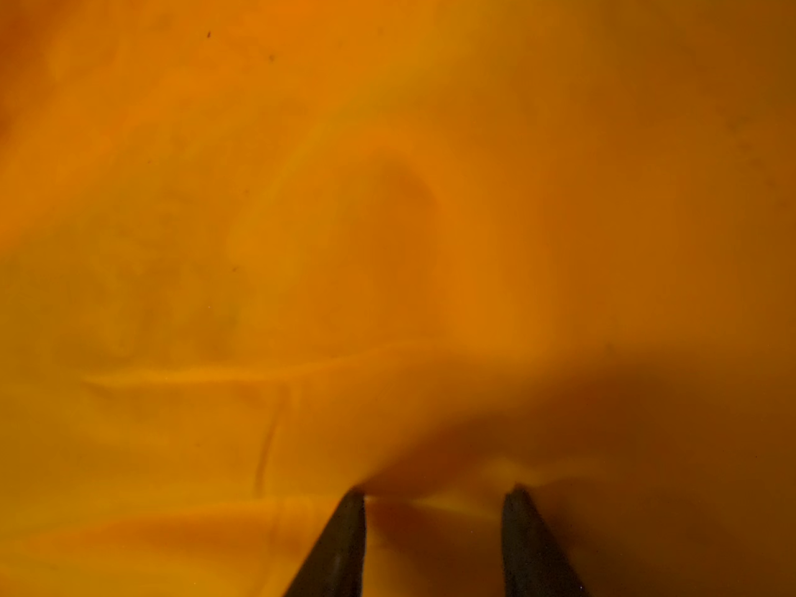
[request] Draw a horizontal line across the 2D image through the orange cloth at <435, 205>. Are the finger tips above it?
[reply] No.
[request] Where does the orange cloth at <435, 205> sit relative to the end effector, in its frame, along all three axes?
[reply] 0.1 cm right / 5.6 cm up / 3.5 cm forward.
